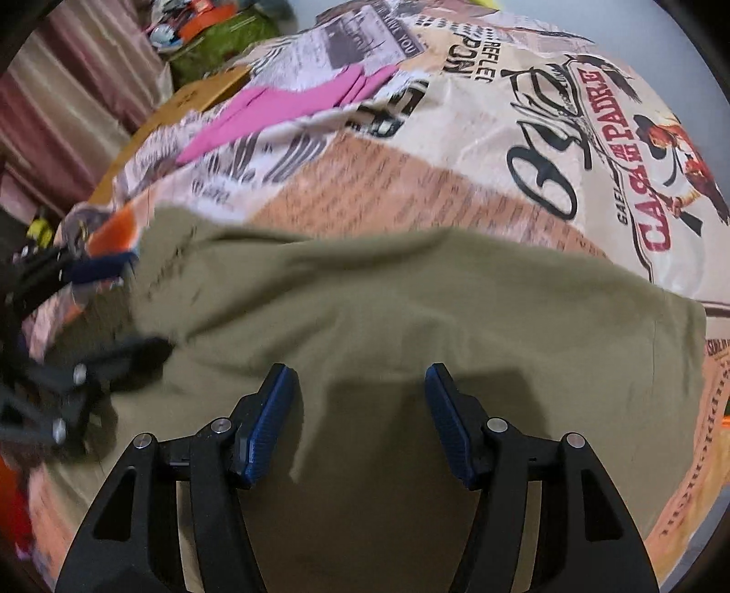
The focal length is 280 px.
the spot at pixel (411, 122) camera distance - 18 cm
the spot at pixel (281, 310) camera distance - 12 cm
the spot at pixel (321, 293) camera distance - 12 cm
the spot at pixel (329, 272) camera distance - 12 cm
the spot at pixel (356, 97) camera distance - 19 cm
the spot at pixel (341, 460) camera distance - 10 cm
